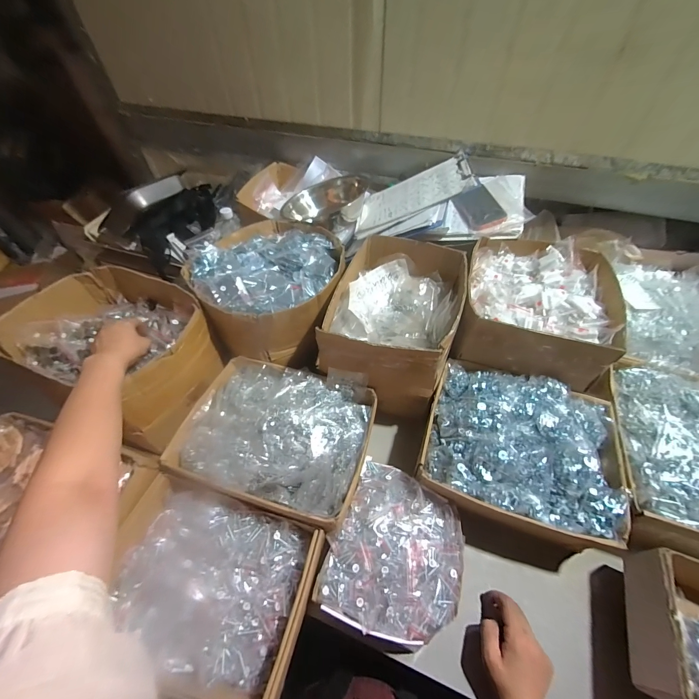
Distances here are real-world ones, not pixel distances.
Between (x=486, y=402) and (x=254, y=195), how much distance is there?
0.851 metres

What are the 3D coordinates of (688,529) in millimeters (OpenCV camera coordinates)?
(526, 280, 478)

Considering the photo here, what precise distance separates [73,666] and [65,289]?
2.304 feet

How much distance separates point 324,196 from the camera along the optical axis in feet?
2.966

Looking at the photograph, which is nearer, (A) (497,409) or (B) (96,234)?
(A) (497,409)

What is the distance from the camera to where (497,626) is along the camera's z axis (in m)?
0.442

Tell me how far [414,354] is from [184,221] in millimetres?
979

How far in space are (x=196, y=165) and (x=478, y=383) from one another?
1217mm

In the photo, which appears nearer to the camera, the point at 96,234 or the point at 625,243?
the point at 625,243

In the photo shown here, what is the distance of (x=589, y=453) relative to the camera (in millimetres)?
503

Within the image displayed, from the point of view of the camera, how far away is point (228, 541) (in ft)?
1.580

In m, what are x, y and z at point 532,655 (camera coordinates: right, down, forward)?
(0.242, 0.404, 0.407)

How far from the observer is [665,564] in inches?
16.84

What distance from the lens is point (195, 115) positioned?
1.011 meters

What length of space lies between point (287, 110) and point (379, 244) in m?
0.516

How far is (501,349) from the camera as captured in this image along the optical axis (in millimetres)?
606

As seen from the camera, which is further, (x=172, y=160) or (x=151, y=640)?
(x=172, y=160)

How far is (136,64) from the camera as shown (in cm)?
98.0

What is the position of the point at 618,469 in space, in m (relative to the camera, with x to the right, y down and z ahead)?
(0.449, 0.201, 0.515)

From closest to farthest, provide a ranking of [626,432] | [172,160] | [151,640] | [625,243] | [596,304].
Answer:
[151,640] < [626,432] < [596,304] < [625,243] < [172,160]

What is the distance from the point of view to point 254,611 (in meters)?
0.434

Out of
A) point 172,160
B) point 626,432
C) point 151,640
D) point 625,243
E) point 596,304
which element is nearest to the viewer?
point 151,640

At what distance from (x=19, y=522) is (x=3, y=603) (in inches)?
3.48
